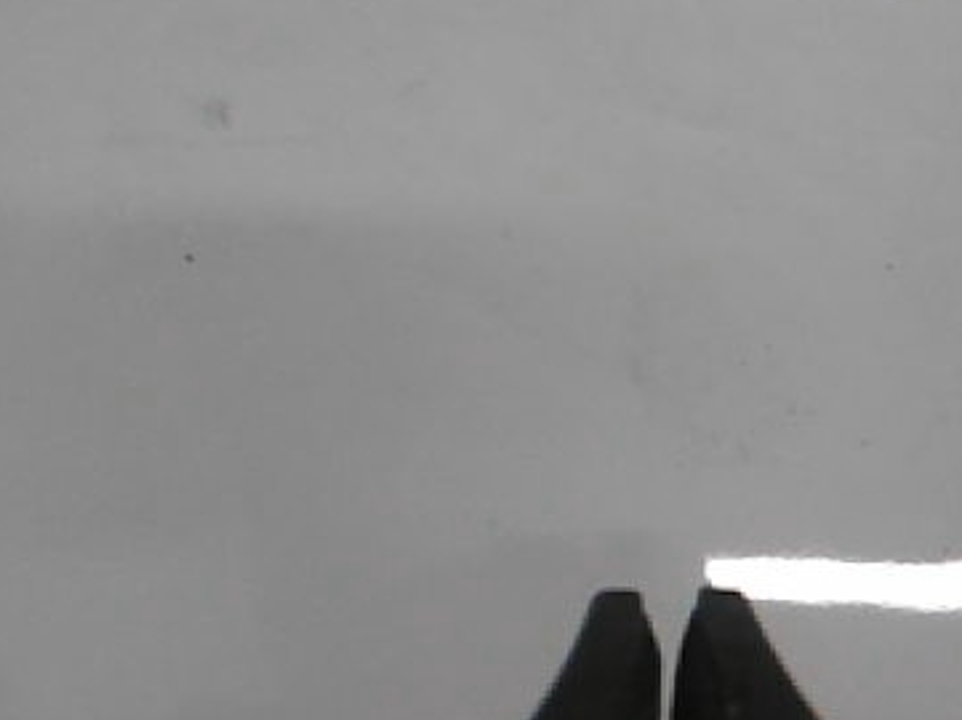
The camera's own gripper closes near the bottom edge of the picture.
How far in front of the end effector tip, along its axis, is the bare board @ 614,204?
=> About 6 centimeters.
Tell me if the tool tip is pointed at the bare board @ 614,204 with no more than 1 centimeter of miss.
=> No
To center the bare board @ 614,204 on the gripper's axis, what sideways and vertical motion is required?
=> 1 centimeter to the left / 3 centimeters up.
